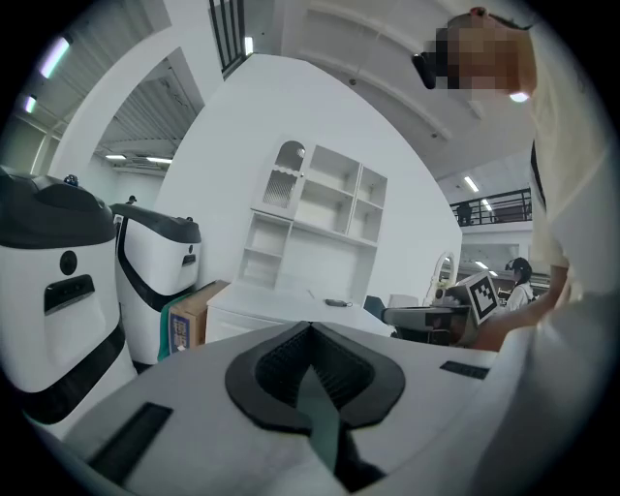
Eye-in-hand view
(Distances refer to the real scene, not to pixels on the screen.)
measured distance point (x=253, y=278) to point (x=445, y=244) ... 2.509 meters
range to point (x=267, y=263) ... 1.185 meters
point (x=445, y=230) camera distance ... 1.678 meters
depth to point (x=253, y=278) ... 1.120 meters
distance from camera to point (x=260, y=194) ... 0.923 meters
point (x=279, y=222) to point (x=445, y=230) straight line ... 2.293 meters
distance from point (x=426, y=170) to point (x=260, y=194) ... 2.251 meters
farther item, point (x=445, y=244) vs point (x=279, y=222) ... point (x=445, y=244)
